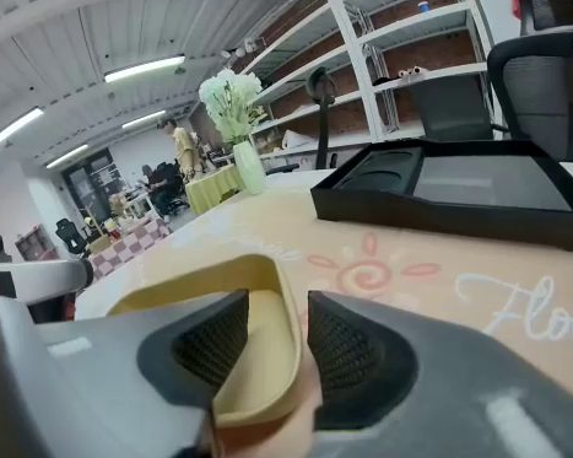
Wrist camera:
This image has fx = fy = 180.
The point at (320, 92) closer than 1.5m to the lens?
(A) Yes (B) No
A
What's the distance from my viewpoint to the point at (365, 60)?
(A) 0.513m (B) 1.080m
B
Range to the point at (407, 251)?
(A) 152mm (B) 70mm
A
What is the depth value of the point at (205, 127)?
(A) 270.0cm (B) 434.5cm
B
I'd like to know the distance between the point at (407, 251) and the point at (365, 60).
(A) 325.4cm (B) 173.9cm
B
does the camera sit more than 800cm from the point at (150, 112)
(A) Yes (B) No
B
